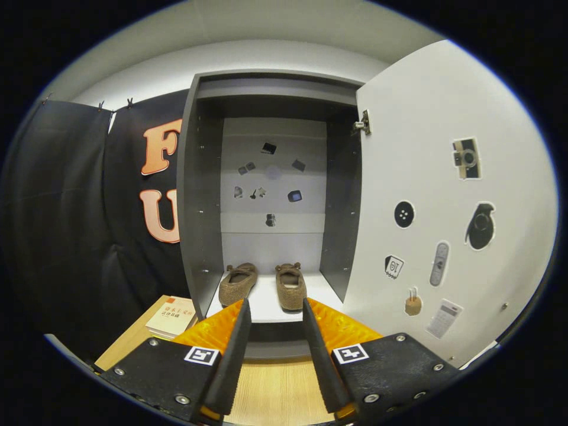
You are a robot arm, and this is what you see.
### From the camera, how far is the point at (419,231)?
8.1 inches

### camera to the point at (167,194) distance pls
29.3 inches

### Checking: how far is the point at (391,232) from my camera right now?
10.5 inches

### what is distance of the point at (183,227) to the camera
12.1 inches

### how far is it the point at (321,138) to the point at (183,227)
21.6 inches

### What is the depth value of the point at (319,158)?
25.0 inches

